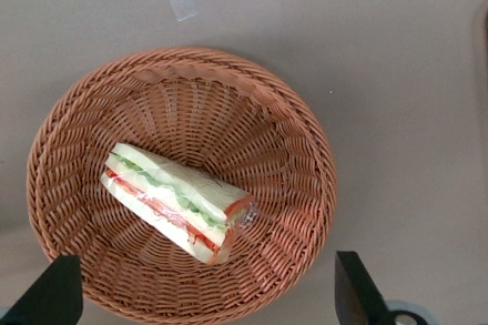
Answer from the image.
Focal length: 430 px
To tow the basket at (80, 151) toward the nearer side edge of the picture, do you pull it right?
No.
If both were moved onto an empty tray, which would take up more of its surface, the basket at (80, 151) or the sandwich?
The basket.
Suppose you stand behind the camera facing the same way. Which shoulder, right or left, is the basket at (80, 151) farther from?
Right.
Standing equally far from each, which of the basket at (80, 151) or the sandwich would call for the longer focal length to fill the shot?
The sandwich.
